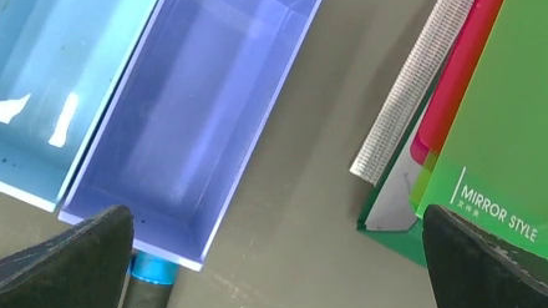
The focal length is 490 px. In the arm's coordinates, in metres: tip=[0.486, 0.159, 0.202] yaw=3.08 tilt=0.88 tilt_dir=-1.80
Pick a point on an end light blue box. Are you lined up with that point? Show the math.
End light blue box: at (8, 119)
Going straight down, the gripper lands at: (235, 184)
Error right in the picture ≈ -0.131 m
Error up in the picture ≈ 0.035 m
Picture right, in the arm's axes = (cos(yaw), sin(yaw)) = (cos(3.08), sin(3.08)) = (-0.998, 0.062)
Picture up, in the arm's axes = (-sin(yaw), cos(yaw)) = (-0.062, -0.998)
Move = error right × picture right + error up × picture up = -0.131 × (-0.998, 0.062) + 0.035 × (-0.062, -0.998) = (0.129, -0.043) m
Target = tip + move = (0.486, 0.159) + (0.129, -0.043) = (0.615, 0.116) m
Distance to move = √(0.129² + (-0.043)²) = 0.136 m
Lined up (within 0.02 m)? 0.136 ≥ 0.02, so no
